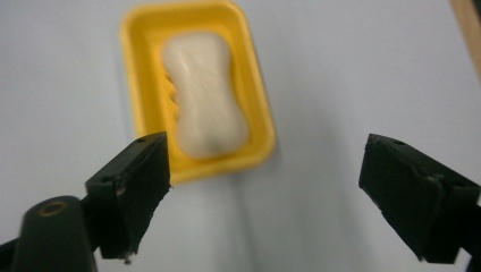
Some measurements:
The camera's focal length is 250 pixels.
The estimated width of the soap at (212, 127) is 3.9cm.
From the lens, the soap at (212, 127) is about 16.4cm away.
